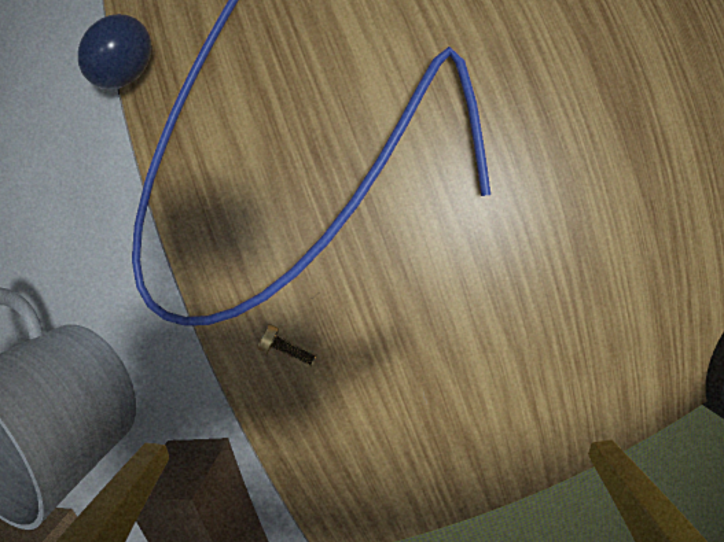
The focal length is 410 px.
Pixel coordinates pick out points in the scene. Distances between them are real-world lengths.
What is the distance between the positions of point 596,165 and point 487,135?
68mm

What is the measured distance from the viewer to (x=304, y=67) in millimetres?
198

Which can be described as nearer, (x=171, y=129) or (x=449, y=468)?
(x=171, y=129)

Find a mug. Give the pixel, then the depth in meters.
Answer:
[39, 405], 0.145 meters

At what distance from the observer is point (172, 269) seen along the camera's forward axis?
21.5 centimetres

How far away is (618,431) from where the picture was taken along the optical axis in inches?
8.91

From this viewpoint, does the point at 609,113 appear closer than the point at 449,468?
Yes

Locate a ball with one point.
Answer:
[114, 51]

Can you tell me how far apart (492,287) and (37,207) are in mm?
288

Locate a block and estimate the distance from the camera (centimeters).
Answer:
[208,528], 17.0 centimeters

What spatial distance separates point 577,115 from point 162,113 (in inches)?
9.20

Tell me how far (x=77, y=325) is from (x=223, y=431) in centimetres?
11.6

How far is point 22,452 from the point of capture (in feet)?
0.403

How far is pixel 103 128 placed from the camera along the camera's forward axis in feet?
0.660

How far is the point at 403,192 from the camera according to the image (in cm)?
20.7

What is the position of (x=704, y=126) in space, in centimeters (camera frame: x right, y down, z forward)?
(22.6, -9.9, 19.4)

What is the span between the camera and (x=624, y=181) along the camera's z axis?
0.665ft

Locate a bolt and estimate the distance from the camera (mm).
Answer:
(283, 345), 209 mm

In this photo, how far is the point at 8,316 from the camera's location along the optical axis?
0.220m

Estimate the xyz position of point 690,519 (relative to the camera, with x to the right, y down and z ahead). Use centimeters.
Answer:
(138.0, 104.8, 110.4)
